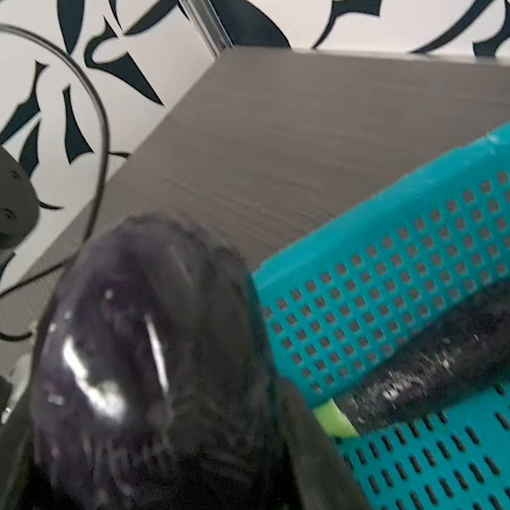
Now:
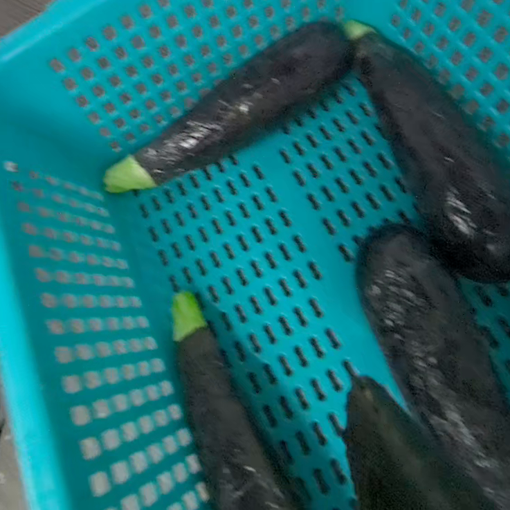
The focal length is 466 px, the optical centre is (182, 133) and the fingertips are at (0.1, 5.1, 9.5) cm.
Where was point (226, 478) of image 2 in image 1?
out of view
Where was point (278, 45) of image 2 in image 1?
[475, 299]
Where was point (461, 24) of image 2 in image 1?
out of view
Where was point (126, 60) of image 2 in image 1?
[325, 309]
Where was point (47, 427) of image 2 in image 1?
out of view
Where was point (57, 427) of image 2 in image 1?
out of view
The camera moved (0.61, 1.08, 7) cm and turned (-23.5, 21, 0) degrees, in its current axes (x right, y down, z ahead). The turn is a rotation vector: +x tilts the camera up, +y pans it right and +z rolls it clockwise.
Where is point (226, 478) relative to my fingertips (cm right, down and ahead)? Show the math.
Match in image 1: out of view, so can't triangulate
Estimated depth ≈ 19.6 cm
Right of the camera ≈ 1.9 cm
Down from the camera ≈ 13.6 cm
Offset = (right, down, depth) − fingertips = (1.9, 13.6, 19.6) − (0.1, 5.1, 9.5) = (1.8, 8.5, 10.1) cm
If I closed now, would that point be between the fingertips? no
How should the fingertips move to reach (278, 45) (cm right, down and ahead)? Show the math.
Match in image 1: (475, 299)
Lens distortion: small, but non-square pixels can throw off triangulation
Estimated depth ≈ 26.1 cm
Right of the camera ≈ 5.4 cm
Down from the camera ≈ -4.6 cm
Offset = (right, down, depth) − fingertips = (5.4, -4.6, 26.1) − (0.1, 5.1, 9.5) = (5.3, -9.7, 16.6) cm
If I closed now, would that point be between the fingertips? no
